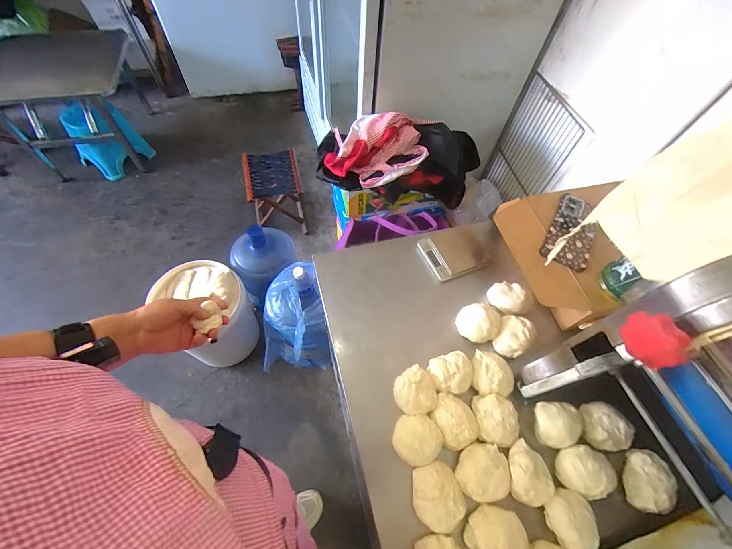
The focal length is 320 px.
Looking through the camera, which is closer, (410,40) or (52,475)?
(52,475)

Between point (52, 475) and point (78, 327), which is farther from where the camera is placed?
point (78, 327)

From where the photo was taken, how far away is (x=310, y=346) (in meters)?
1.133

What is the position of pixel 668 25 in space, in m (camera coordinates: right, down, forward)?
(0.646, -0.533, 0.688)

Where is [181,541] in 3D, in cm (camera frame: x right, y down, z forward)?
(-11.6, 16.9, 20.4)

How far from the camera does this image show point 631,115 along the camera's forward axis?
2.649ft

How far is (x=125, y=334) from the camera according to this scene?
427mm

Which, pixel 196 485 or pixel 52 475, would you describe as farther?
pixel 196 485

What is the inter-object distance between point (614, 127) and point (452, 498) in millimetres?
970

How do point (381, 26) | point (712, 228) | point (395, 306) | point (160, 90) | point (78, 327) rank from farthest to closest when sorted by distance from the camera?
point (160, 90)
point (381, 26)
point (395, 306)
point (78, 327)
point (712, 228)

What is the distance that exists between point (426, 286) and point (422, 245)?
0.295ft

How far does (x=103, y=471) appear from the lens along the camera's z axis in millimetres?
209

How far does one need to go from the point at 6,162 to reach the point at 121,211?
73.0 centimetres

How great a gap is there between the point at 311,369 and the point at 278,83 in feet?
5.941

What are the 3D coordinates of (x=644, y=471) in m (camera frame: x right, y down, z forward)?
(0.397, 0.281, 0.459)

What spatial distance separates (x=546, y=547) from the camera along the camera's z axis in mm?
421

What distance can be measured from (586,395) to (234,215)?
5.446 ft

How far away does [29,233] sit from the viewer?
1514 mm

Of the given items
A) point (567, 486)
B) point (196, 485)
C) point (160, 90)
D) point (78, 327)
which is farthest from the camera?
point (160, 90)

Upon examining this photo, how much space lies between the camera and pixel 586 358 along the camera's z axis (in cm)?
38.5

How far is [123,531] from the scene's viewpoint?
0.189m

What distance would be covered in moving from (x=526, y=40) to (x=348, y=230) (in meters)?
0.765

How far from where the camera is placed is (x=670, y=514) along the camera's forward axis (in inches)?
17.42
